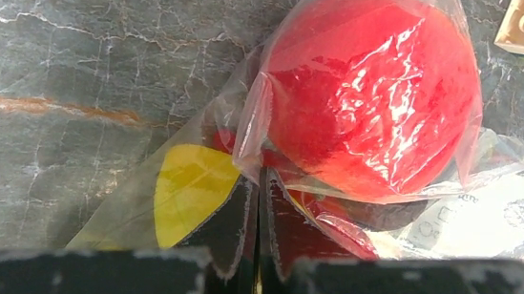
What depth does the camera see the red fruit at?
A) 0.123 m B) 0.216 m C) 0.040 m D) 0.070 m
A

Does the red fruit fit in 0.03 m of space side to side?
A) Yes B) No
B

